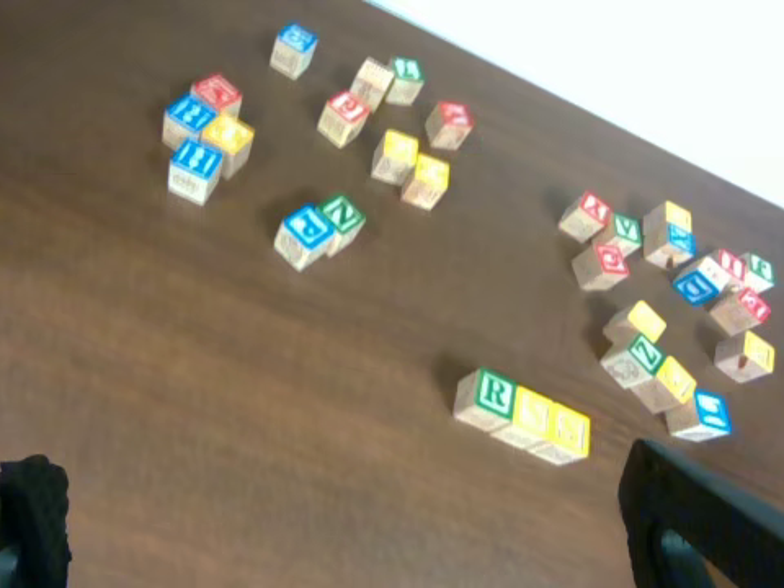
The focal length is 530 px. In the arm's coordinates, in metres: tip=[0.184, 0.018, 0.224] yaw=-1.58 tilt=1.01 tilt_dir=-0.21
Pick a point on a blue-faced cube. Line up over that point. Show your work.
Blue-faced cube: at (302, 237)
Where the gripper would land: (196, 561)
Offset right in the image ~ 0.045 m
Offset up in the image ~ 0.208 m
Image right, in the arm's axes = (cos(yaw), sin(yaw)) = (cos(-1.58), sin(-1.58)) = (-0.009, -1.000)
Image up, in the arm's axes = (-sin(yaw), cos(yaw)) = (1.000, -0.009)
Move = offset right * image right + offset up * image up = 0.045 * (-0.009, -1.000) + 0.208 * (1.000, -0.009) = (0.208, -0.047) m
New position = tip + move = (0.184, 0.018) + (0.208, -0.047) = (0.392, -0.029) m
Distance to move = sqrt(0.208**2 + (-0.047)**2) = 0.213 m
Lined up to begin with (within 0.02 m)? 0.213 >= 0.02, so no
